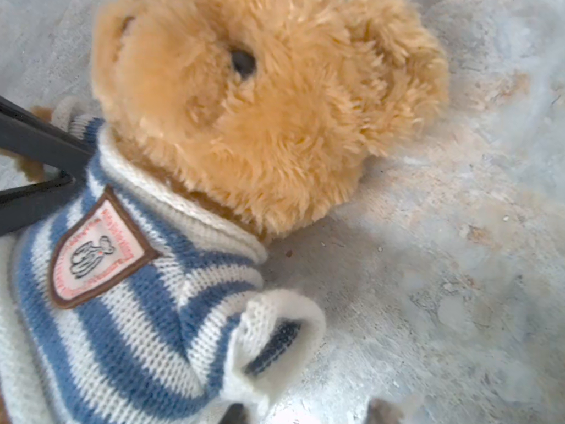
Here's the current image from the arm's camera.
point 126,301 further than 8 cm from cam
Yep
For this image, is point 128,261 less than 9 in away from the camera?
Yep
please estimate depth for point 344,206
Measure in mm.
182 mm, roughly.
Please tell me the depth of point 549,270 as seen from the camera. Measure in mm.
About 138 mm from the camera.
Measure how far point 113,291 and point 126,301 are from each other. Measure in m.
0.007 m or so.
